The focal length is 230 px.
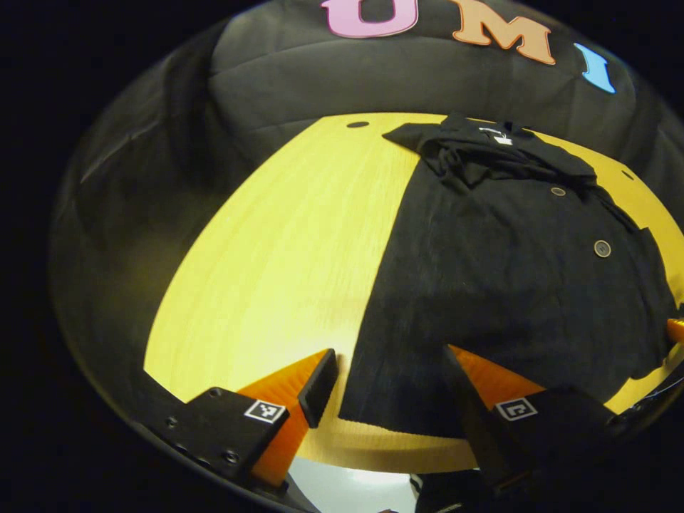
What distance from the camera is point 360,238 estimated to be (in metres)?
0.204

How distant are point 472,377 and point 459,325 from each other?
55mm

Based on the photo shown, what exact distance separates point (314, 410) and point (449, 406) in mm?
80

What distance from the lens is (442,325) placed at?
13.9cm

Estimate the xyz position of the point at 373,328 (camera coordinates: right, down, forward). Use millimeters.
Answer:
(20, 56, 147)

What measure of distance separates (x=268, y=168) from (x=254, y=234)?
187 mm

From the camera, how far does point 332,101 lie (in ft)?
1.733

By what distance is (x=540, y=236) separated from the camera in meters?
0.160

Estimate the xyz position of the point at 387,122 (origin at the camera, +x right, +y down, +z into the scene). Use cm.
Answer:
(9.0, -37.0, 44.9)

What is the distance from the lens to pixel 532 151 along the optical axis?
0.221 meters

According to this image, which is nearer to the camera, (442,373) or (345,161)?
(442,373)

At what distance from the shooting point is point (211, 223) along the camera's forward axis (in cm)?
27.2

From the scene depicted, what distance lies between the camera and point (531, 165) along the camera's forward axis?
0.210m

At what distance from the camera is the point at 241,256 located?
0.217 m

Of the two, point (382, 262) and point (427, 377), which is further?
point (382, 262)

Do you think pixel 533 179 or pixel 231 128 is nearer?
pixel 533 179

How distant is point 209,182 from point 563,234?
0.854 meters

